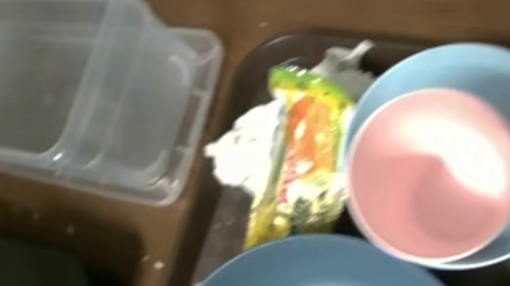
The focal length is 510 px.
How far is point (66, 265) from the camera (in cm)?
34.3
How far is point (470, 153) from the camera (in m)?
0.222
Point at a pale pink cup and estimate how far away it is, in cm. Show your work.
Position in the image: (436, 154)
Opposite edges: (434, 89), (434, 261)
Apparent size = 261 − 89 = 172 px
Actual size ≈ 7.6 cm
Depth = focal length × actual size ÷ apparent size = 510 × 7.6 ÷ 172 = 22.5 cm
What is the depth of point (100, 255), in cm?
38.8
